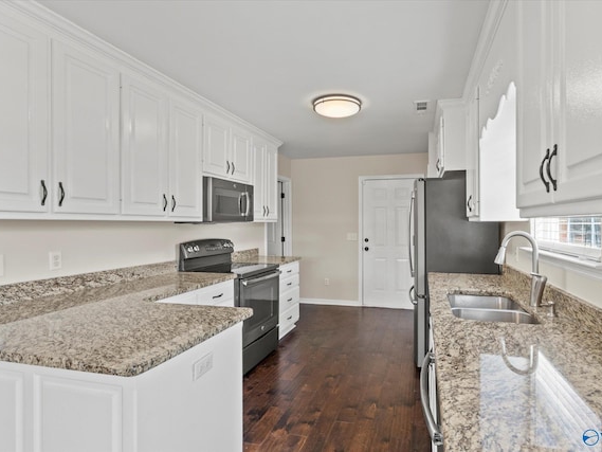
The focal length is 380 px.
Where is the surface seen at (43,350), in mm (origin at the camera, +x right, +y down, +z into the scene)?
(-831, 404, 1250)

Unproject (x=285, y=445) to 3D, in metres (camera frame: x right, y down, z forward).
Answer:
(-0.09, 1.28, 2.23)

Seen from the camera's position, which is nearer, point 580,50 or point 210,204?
point 580,50

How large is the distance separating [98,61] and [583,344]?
2707 mm

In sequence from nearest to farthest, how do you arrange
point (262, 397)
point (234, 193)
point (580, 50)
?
point (580, 50)
point (262, 397)
point (234, 193)

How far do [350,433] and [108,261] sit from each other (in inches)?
77.2

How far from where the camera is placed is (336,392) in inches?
115

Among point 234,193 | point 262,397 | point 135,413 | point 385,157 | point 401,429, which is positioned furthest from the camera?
point 385,157

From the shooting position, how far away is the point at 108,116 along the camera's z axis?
7.56ft

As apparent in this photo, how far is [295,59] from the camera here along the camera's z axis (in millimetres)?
2446

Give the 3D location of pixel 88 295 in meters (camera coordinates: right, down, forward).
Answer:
(-1.21, 0.40, 2.19)

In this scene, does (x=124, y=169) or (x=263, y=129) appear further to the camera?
(x=263, y=129)

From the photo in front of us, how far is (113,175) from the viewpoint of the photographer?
2.34 meters

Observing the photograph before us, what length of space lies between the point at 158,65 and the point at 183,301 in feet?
5.13

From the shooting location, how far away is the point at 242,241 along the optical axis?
4.60m

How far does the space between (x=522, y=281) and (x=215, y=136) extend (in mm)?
2695

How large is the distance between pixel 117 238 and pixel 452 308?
89.4 inches

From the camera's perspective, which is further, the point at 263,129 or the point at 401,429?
the point at 263,129

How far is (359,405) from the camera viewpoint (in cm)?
269

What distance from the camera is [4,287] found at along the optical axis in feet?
6.48

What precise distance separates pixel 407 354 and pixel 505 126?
2.55 metres

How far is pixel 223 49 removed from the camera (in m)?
2.31

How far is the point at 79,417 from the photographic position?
121 cm
